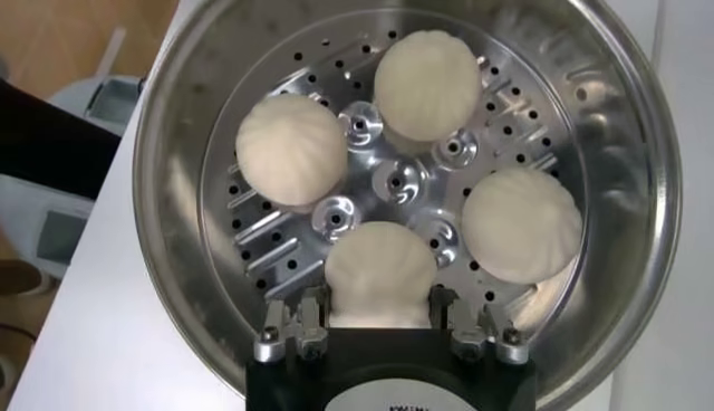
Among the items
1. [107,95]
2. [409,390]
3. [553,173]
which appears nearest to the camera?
[409,390]

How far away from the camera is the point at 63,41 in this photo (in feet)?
4.249

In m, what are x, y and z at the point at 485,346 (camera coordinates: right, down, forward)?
(0.050, 0.055, 0.149)

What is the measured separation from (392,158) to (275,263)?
11.3 centimetres

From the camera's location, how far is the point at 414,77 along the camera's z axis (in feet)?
0.782

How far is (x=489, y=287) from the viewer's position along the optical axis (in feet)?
0.847

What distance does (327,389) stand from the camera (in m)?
0.128

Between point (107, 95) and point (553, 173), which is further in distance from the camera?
point (107, 95)

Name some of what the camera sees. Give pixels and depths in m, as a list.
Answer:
- steamer [179,168]: 0.232 m

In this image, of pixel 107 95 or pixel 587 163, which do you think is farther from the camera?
pixel 107 95

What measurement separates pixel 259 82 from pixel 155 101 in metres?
0.096

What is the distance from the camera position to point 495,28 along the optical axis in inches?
10.90

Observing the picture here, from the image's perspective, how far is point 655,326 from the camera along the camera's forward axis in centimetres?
38.4

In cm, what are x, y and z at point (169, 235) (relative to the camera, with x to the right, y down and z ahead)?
(-10.6, 1.4, 20.3)

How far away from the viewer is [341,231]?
263mm

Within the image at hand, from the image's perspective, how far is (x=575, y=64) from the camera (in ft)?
0.791

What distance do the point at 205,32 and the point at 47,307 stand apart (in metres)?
1.351

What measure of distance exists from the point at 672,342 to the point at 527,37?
0.351 metres
